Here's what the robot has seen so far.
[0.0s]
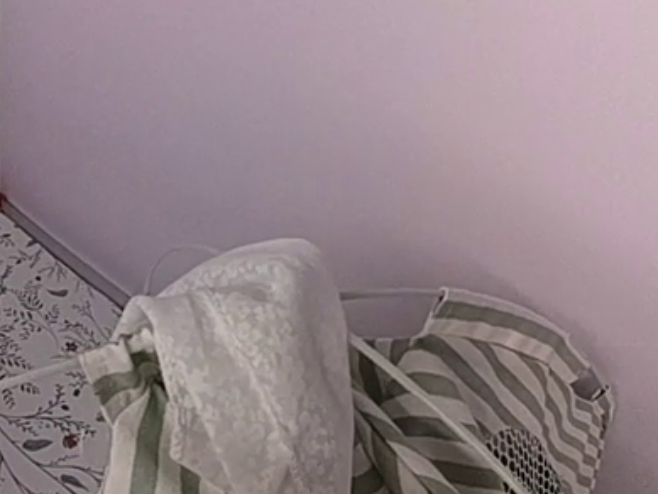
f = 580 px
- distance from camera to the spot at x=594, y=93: 36.2 cm
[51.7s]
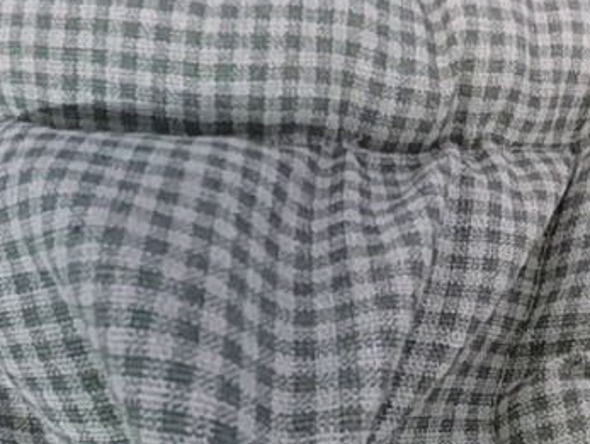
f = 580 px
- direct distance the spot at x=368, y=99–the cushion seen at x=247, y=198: 4.0 cm
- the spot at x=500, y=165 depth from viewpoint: 13.7 cm
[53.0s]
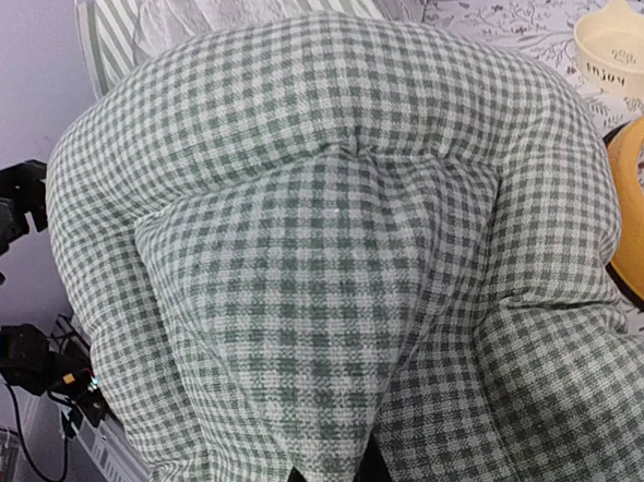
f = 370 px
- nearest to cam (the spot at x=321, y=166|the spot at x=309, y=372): The spot at x=309, y=372
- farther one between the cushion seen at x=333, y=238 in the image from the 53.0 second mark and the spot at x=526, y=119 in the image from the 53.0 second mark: The spot at x=526, y=119 in the image from the 53.0 second mark
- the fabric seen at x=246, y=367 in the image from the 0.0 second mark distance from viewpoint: 15.4 cm
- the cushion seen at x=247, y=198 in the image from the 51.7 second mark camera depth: 11.5 cm
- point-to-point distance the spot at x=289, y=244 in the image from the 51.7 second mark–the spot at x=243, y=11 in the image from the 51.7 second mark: 5.3 cm
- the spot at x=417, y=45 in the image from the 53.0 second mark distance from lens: 12.2 cm
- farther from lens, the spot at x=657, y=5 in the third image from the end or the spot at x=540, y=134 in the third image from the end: The spot at x=540, y=134 in the third image from the end
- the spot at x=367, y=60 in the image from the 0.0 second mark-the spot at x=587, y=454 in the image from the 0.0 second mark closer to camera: The spot at x=587, y=454 in the image from the 0.0 second mark
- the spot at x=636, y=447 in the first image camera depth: 44.2 cm
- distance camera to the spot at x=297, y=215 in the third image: 10.5 cm
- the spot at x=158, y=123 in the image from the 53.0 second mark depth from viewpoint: 12.2 cm
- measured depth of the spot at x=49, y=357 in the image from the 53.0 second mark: 42.6 cm
